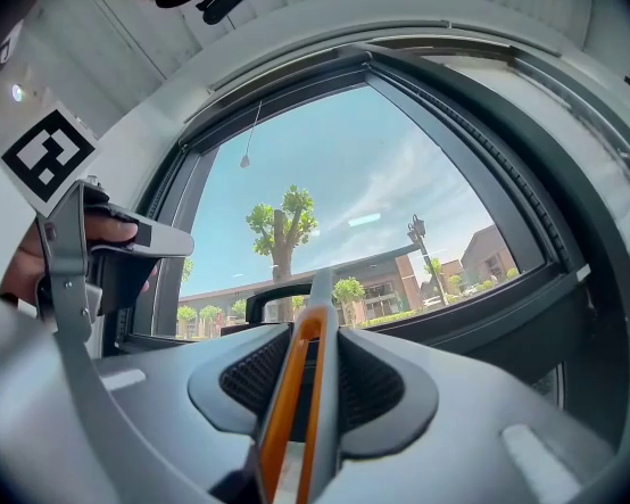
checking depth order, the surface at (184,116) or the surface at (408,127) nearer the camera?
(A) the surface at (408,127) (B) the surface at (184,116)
A
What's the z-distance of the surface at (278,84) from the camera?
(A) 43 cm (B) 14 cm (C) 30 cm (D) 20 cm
A
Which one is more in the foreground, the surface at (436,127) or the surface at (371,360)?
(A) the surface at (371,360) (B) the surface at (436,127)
A
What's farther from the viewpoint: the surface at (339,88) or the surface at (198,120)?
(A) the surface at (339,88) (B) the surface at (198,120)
B
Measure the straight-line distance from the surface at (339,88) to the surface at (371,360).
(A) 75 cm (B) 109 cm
A
